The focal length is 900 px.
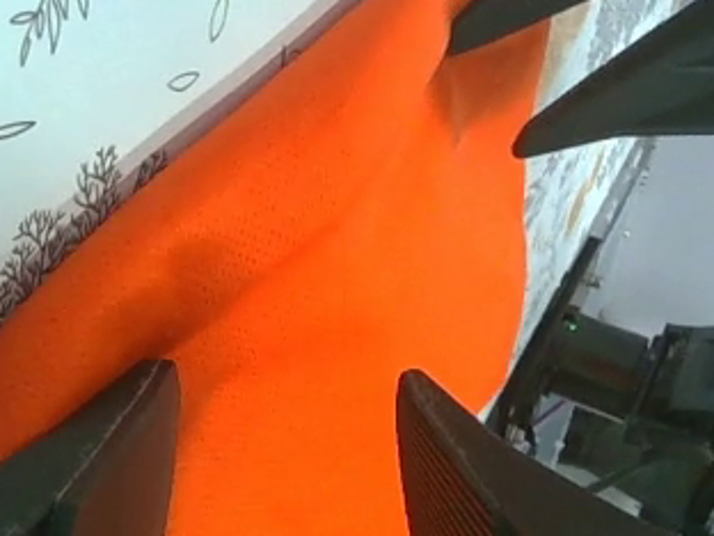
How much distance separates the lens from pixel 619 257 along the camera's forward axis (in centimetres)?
94.6

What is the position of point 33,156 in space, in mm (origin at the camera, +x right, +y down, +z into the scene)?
(-42, -14, 114)

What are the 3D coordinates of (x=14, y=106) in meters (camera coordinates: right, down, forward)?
(-0.042, -0.020, 0.108)

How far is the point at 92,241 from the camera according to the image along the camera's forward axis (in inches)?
5.02

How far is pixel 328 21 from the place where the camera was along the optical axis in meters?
0.18

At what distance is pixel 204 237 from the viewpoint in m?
0.14

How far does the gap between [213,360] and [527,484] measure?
0.268 feet

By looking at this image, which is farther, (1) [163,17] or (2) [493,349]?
(2) [493,349]

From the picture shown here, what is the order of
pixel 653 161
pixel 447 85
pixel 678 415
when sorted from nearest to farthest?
pixel 447 85 < pixel 678 415 < pixel 653 161

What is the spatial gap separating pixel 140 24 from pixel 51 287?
0.04m

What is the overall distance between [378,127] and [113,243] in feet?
0.23

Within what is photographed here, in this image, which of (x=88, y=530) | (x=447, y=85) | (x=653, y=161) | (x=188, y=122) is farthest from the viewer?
(x=653, y=161)

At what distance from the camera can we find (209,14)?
140mm

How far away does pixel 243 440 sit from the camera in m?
0.18

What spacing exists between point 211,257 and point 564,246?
1.505 feet

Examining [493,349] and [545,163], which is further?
[545,163]

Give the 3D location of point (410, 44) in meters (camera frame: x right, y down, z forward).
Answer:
(0.011, -0.046, 0.188)

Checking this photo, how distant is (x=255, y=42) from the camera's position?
6.12 inches

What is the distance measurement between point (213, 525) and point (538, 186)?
292 mm

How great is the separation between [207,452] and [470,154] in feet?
0.41

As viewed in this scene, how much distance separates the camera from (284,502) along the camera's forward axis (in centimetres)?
20.5

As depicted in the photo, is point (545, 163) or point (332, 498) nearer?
point (332, 498)

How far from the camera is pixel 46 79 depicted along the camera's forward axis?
11.2cm
